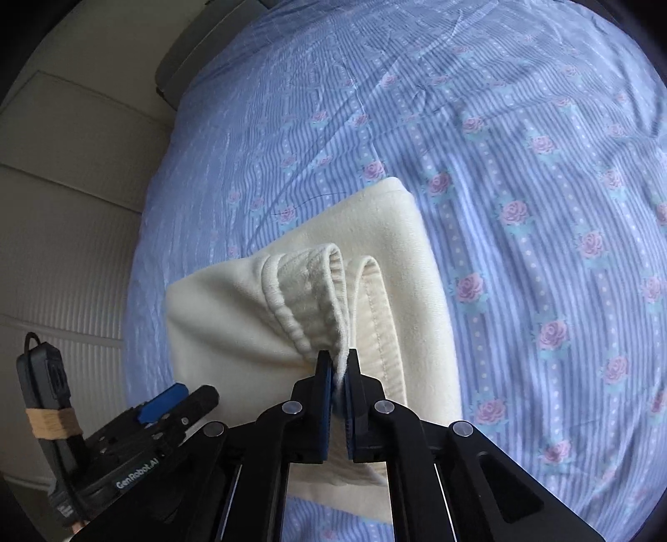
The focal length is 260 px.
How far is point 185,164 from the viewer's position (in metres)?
0.58

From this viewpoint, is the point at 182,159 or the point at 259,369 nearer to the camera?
the point at 259,369

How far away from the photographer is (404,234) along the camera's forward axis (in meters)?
0.17

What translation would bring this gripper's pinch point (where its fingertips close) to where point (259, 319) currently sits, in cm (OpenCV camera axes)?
(-5.6, -1.3, 4.7)

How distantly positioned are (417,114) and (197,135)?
0.70 meters

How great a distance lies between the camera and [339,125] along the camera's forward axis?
0.25m

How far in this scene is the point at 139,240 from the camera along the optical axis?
2.503 feet

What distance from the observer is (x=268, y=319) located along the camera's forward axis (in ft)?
0.55

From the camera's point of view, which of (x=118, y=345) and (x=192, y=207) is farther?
(x=118, y=345)

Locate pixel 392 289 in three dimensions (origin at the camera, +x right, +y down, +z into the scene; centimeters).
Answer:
(3.8, 0.2, 17.2)

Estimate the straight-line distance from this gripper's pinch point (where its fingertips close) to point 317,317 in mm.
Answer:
24

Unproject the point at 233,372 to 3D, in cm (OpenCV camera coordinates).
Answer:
(-8.9, 7.4, 20.1)

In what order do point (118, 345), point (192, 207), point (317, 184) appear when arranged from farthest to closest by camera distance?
point (118, 345) → point (192, 207) → point (317, 184)

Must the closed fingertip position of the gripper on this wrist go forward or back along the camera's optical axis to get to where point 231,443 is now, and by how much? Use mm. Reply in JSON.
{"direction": "back", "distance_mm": 68}

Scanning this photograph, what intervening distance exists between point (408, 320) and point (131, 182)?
2.02 metres

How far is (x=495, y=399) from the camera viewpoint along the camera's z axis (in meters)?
0.14

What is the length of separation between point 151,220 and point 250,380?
78.7cm

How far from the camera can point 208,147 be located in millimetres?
483

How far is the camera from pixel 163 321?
0.44 m

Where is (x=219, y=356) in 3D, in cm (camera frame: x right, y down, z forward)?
(-10.7, 6.4, 21.3)

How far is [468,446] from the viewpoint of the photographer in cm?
5.4

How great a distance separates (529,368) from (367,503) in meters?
0.15

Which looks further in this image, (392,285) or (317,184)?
(317,184)

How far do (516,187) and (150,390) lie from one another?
2.440ft

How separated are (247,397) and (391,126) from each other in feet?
0.91

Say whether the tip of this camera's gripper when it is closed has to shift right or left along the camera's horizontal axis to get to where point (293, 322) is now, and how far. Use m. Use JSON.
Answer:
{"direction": "left", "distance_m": 0.026}

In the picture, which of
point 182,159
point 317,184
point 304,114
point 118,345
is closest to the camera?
point 317,184
